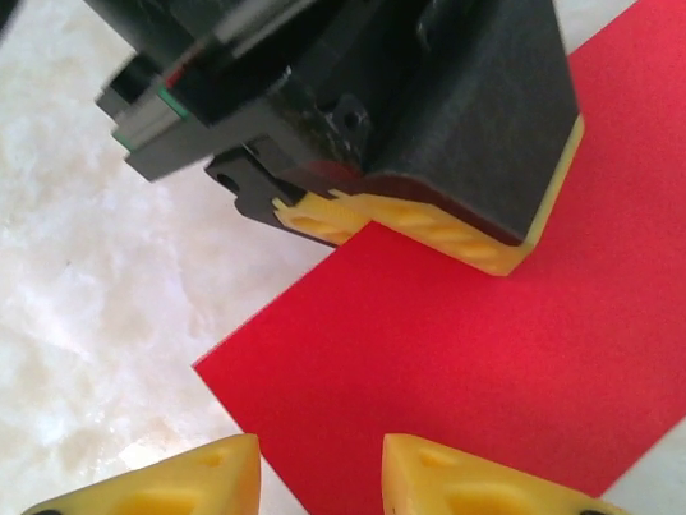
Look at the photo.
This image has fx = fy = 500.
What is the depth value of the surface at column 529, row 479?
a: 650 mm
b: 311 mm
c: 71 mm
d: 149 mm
c
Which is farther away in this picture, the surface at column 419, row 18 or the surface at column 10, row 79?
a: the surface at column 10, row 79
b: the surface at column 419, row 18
a
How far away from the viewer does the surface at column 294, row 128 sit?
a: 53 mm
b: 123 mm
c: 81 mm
c
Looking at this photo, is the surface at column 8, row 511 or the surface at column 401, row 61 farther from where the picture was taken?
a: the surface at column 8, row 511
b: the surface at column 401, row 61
a
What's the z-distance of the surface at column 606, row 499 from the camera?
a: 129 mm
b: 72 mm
a
